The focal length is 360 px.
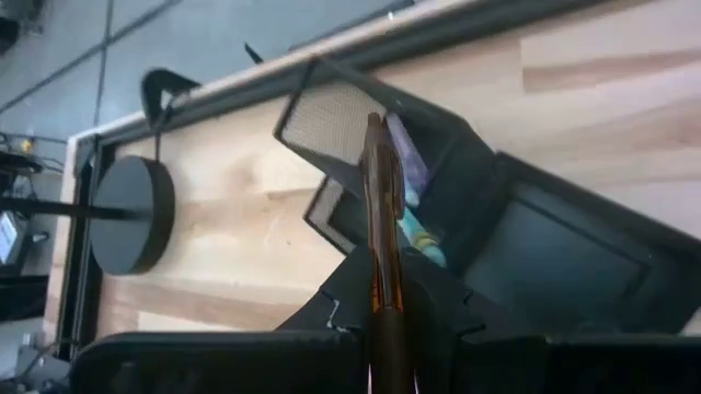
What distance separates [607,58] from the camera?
21.2 centimetres

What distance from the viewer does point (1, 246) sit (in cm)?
291.5

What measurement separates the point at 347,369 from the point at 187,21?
2.533 metres

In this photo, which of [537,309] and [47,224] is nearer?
[537,309]

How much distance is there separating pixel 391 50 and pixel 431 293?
24.5 cm

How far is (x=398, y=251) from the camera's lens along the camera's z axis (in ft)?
0.312

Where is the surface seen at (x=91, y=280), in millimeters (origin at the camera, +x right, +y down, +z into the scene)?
(-364, 113, 490)

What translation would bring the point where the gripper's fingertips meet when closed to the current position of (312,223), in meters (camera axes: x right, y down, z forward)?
(-0.045, 0.003, 0.203)

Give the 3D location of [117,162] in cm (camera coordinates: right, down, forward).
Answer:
(-30.7, -4.9, 46.2)

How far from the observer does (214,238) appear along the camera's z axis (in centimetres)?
38.0

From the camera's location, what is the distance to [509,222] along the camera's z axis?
0.227 metres

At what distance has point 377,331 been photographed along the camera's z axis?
0.078m

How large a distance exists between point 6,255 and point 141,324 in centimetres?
357.2

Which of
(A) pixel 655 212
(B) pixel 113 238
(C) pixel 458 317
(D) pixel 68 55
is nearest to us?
(C) pixel 458 317

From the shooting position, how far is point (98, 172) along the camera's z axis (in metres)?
0.505

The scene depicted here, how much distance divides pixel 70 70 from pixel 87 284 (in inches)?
134.86

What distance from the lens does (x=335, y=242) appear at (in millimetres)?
295

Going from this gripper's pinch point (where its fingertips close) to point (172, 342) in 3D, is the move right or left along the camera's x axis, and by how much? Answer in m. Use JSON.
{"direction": "left", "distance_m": 0.028}

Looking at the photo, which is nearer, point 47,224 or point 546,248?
point 546,248

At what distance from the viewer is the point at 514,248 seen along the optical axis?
0.732ft

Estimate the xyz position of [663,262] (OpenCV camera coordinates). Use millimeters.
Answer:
(162, 33, 184)

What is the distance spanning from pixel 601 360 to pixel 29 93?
4786 millimetres

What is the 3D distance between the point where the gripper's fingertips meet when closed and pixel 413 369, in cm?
3.8

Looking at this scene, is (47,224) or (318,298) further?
(47,224)

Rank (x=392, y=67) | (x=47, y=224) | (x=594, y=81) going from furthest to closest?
(x=47, y=224)
(x=392, y=67)
(x=594, y=81)

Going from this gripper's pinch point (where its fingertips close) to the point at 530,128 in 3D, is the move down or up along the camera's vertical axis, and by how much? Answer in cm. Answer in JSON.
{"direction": "up", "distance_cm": 6.5}

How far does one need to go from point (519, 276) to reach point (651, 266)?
0.065 metres
